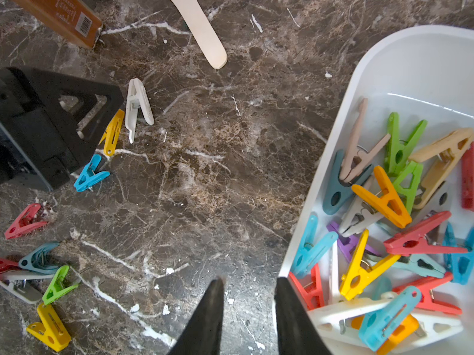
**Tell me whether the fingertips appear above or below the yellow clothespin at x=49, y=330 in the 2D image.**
Above.

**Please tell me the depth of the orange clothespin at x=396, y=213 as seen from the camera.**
16.6 cm.

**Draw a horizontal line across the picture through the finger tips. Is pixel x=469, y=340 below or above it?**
Below.

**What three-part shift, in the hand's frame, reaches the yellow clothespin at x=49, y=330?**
Left: 23.3 cm, down: 16.6 cm, forward: 6.8 cm.

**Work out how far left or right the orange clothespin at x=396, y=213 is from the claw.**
Right: 12.3 cm.

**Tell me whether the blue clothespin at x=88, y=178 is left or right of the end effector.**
Left.

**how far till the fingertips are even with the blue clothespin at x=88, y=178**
15.5 cm.

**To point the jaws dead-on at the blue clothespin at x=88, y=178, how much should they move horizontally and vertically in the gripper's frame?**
Left: 19.9 cm, down: 2.4 cm.

